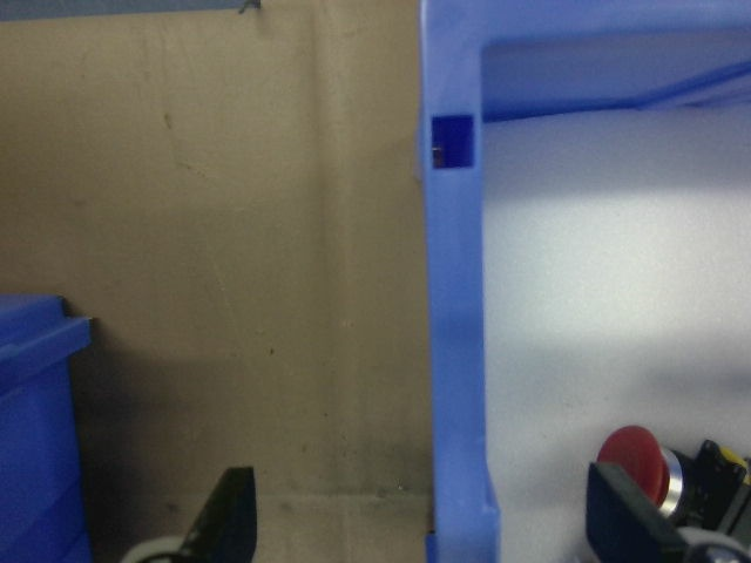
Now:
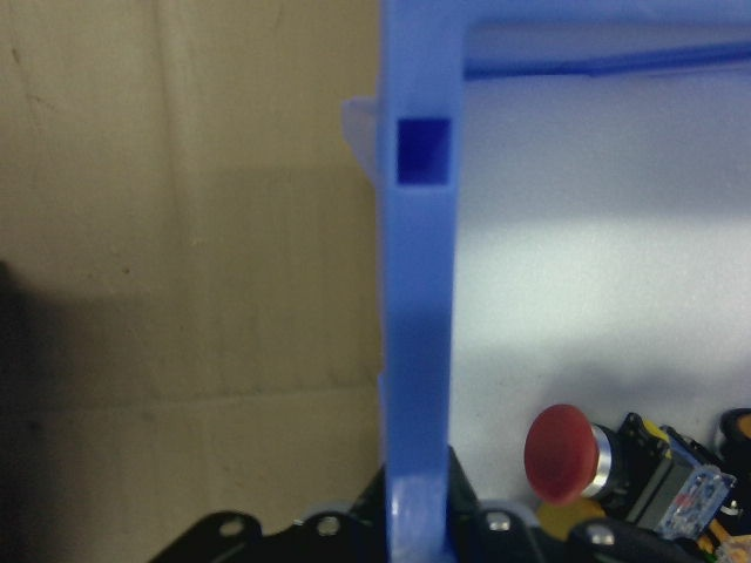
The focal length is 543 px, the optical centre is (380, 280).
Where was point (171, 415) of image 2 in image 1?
[310, 508]
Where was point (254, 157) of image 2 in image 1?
[414, 229]
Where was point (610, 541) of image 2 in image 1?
on the gripper
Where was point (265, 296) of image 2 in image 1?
[419, 384]
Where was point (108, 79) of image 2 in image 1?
[260, 144]
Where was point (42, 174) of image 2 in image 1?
[189, 246]
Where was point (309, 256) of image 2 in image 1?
hidden
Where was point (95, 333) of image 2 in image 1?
[235, 416]
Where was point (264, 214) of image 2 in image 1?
[423, 292]
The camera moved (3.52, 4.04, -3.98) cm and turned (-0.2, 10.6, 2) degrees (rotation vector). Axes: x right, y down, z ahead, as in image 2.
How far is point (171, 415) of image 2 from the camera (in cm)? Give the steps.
In image 1: (310, 508)
Lens distortion: small
Without the rotation = (310, 508) rotated by (0.2, -10.6, -2) degrees = (213, 519)
Disparity in y = 519 − 415 = 104 px
Pixels from centre = 519 − 280 = 239 px
Depth = (focal length × move down − pixels from centre × move ahead) ÷ disparity = (543 × 4.04 − 239 × (-3.98)) ÷ 104 = (2193.72 − (-951.22)) ÷ 104 = 3144.94 ÷ 104 = 30.2 cm
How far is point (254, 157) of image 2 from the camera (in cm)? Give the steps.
In image 1: (414, 229)
Lens distortion: small
Without the rotation = (414, 229) rotated by (0.2, -10.6, -2) degrees = (311, 227)
Disparity in y = 227 − 157 = 70 px
Pixels from centre = 227 − 280 = -53 px
Depth = (focal length × move down − pixels from centre × move ahead) ÷ disparity = (543 × 4.04 − (-53) × (-3.98)) ÷ 70 = (2193.72 − 210.94) ÷ 70 = 1982.78 ÷ 70 = 28.3 cm
